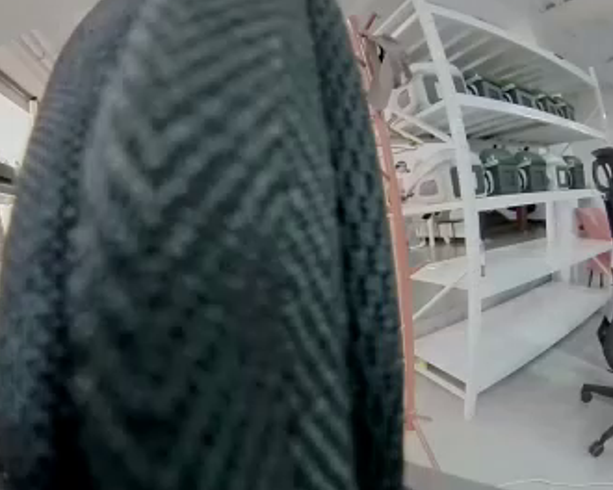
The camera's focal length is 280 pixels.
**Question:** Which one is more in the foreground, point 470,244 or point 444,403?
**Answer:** Point 470,244.

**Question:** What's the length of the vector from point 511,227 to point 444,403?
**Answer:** About 16 feet.

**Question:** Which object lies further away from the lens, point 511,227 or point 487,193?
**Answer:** Point 511,227.

